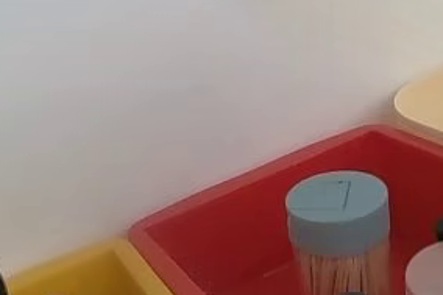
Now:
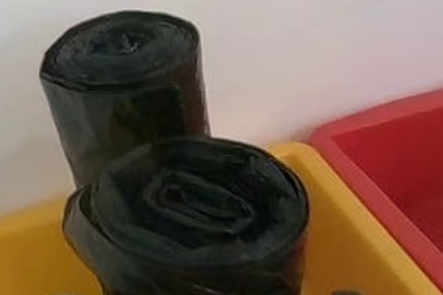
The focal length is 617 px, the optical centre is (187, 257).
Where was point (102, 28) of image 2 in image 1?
out of view
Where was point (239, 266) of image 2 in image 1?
out of view
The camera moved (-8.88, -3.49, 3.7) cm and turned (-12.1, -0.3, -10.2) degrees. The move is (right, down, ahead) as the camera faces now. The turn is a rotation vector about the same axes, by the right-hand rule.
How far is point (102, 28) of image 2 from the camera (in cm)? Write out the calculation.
Match in image 1: out of view, so can't triangulate
Depth ≈ 20.0 cm
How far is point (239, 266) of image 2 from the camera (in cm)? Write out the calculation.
Match in image 1: out of view, so can't triangulate
Depth ≈ 11.7 cm
